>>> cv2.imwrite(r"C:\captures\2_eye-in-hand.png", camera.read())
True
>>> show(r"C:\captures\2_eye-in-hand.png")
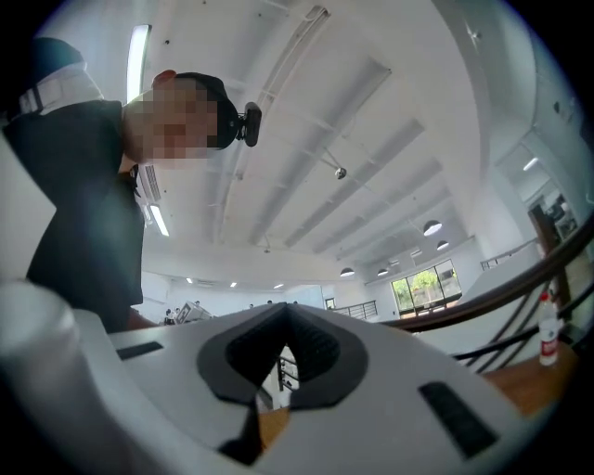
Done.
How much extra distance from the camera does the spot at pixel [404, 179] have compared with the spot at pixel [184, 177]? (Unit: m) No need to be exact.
0.8

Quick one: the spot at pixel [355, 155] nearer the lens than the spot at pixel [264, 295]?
yes

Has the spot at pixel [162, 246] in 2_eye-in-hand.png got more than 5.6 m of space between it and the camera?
no

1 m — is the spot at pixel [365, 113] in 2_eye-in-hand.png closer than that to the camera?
no

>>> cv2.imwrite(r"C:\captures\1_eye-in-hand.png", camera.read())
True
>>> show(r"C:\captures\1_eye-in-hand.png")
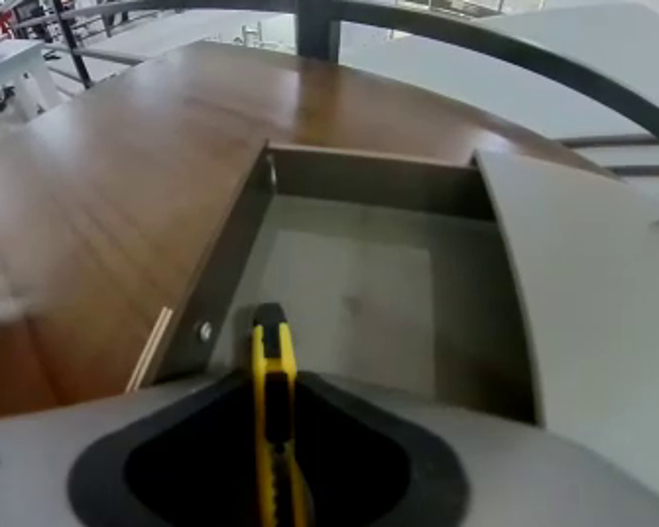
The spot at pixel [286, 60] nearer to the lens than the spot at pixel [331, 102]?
no

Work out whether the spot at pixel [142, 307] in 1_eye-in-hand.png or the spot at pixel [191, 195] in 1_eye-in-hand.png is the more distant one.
spot at pixel [191, 195] in 1_eye-in-hand.png

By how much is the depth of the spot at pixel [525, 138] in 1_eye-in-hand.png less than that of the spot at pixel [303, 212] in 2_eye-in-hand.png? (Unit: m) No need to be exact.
4.0

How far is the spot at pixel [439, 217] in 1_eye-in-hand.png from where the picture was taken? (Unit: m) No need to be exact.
0.2

